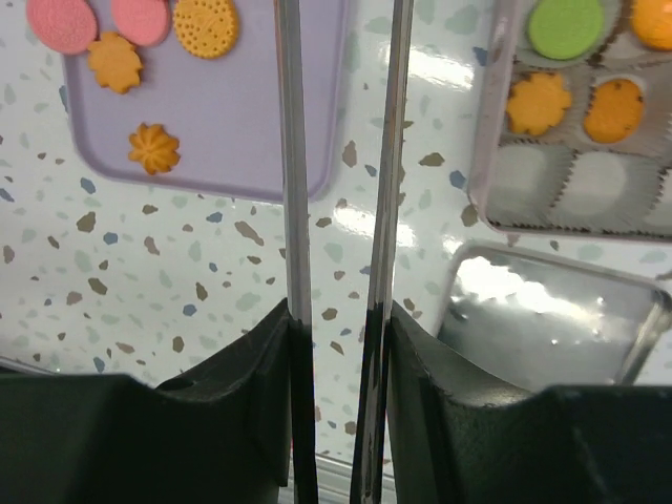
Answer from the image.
Input: To separate the cookie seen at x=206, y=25 from the gripper, is it good advice to move the cookie toward the camera image's right?
Output: No
Input: Compared with the spot now at the image centre, does the cookie slip out of the picture later or earlier when the camera turns right?
Output: Earlier
